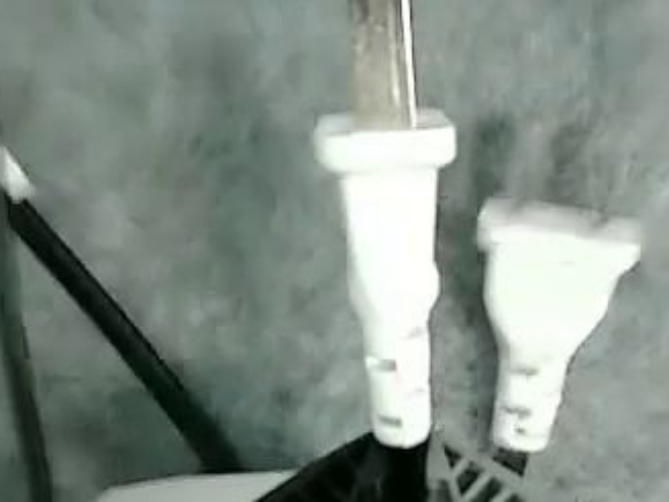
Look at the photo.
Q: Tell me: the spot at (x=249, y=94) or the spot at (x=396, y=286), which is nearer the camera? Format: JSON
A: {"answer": "spot at (x=396, y=286)"}
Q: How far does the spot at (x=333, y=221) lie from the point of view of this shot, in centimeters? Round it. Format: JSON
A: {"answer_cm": 15}
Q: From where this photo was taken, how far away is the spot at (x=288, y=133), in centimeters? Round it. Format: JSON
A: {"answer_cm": 15}
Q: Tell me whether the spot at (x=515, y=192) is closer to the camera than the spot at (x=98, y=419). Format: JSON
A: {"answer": true}
